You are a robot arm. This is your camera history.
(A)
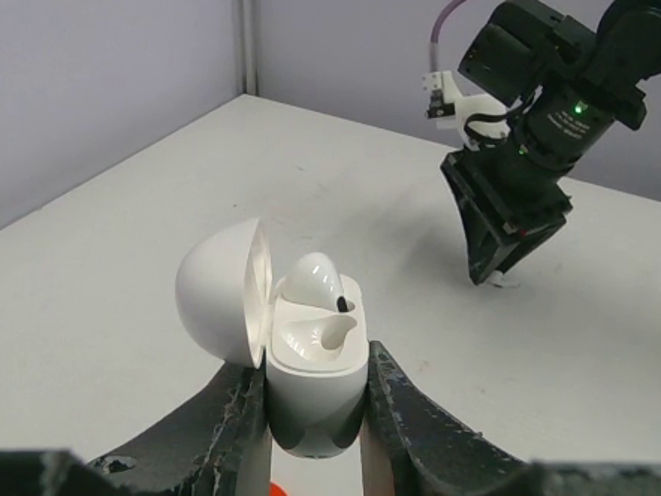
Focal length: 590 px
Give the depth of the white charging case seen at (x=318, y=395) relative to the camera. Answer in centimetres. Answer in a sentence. The distance between the camera and the white charging case seen at (x=318, y=395) comes out to 11.3 cm.
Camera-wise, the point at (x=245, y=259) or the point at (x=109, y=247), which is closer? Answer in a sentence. Between the point at (x=245, y=259) and the point at (x=109, y=247), the one that comes first in depth is the point at (x=245, y=259).
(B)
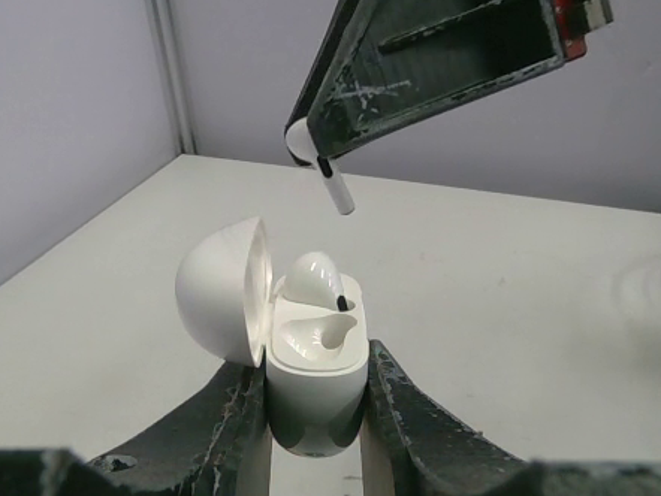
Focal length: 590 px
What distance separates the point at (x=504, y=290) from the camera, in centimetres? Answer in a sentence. The point at (x=504, y=290) is at a depth of 61.4 cm.
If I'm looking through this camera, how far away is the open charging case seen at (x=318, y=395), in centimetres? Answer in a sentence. The depth of the open charging case seen at (x=318, y=395) is 11.1 cm.
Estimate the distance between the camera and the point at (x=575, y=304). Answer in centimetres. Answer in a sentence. From the viewpoint of this photo, the point at (x=575, y=304) is 59.0 cm away.
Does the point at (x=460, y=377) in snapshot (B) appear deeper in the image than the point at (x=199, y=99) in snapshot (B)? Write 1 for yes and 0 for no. 0
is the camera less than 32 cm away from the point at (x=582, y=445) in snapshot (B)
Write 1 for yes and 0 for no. 0
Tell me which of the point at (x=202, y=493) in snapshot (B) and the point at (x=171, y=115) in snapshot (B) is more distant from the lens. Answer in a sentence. Of the point at (x=202, y=493) in snapshot (B) and the point at (x=171, y=115) in snapshot (B), the more distant from the viewpoint is the point at (x=171, y=115) in snapshot (B).
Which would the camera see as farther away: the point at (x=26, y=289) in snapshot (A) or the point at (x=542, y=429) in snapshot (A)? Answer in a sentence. Looking at the point at (x=26, y=289) in snapshot (A) and the point at (x=542, y=429) in snapshot (A), the one further back is the point at (x=26, y=289) in snapshot (A).
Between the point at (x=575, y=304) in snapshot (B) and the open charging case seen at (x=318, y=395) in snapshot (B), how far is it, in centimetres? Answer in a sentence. A straight line from the open charging case seen at (x=318, y=395) in snapshot (B) to the point at (x=575, y=304) in snapshot (B) would be 54.0 cm long.
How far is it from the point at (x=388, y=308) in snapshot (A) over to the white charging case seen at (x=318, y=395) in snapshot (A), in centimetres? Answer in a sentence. The point at (x=388, y=308) in snapshot (A) and the white charging case seen at (x=318, y=395) in snapshot (A) are 43.2 cm apart.
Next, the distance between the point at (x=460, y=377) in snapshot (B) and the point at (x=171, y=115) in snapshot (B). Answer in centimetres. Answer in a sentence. Taking depth into account, the point at (x=460, y=377) in snapshot (B) and the point at (x=171, y=115) in snapshot (B) are 66.1 cm apart.
